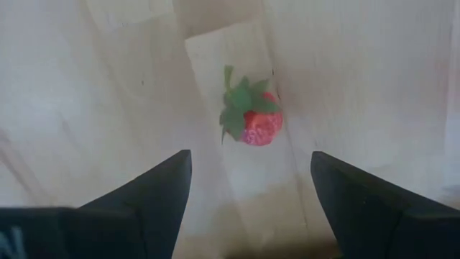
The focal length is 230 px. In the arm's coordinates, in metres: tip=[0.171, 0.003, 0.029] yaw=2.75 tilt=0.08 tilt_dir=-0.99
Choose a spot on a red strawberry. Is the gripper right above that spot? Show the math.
Red strawberry: at (256, 124)
Going straight down, the gripper lands at: (250, 151)
Error right in the image ≈ 0.002 m
Error up in the image ≈ 0.018 m
Image right, in the arm's axes = (cos(yaw), sin(yaw)) = (cos(2.75), sin(2.75)) = (-0.924, 0.382)
Image up, in the arm's axes = (-sin(yaw), cos(yaw)) = (-0.382, -0.924)
Move = error right × image right + error up × image up = 0.002 × (-0.924, 0.382) + 0.018 × (-0.382, -0.924) = (-0.009, -0.016) m
New position = tip + move = (0.171, 0.003) + (-0.009, -0.016) = (0.162, -0.013) m
Distance to move = √((-0.009)² + (-0.016)²) = 0.018 m
Lined up (within 0.02 m)? 0.018 < 0.02, so yes
